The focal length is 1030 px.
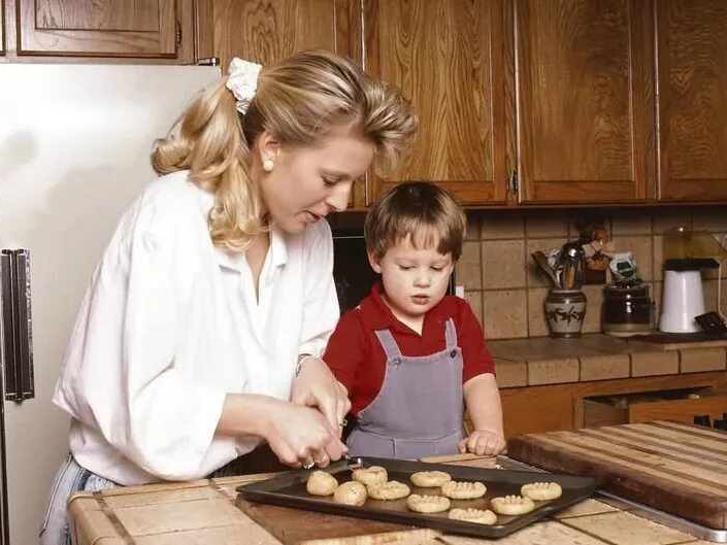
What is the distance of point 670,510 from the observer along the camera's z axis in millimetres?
1107

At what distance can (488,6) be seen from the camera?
2.99m

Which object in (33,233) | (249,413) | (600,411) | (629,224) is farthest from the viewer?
(629,224)

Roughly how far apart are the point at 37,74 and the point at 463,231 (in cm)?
107

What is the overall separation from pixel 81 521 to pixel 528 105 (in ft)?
7.19

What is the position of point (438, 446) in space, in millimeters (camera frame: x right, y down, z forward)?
(142, 329, 1939)

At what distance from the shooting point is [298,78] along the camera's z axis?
4.91 ft

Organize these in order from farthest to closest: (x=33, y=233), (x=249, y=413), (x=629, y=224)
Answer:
(x=629, y=224) > (x=33, y=233) > (x=249, y=413)

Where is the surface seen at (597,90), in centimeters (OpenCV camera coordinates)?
(72, -56, 314)

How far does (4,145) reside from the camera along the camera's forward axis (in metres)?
2.34

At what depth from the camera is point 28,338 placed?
7.68ft

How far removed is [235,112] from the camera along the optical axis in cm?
155

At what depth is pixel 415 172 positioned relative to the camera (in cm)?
293

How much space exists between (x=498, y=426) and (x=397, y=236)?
0.41 m

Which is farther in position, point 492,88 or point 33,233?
point 492,88

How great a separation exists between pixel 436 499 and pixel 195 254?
1.67 feet

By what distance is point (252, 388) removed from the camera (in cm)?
157

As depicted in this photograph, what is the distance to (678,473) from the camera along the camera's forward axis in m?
1.19

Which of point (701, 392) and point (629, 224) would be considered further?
point (629, 224)

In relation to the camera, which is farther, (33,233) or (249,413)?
(33,233)

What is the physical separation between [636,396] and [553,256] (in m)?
0.61

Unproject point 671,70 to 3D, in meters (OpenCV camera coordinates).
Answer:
(0.97, -0.64, 3.23)

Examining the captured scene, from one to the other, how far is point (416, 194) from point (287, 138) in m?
0.56
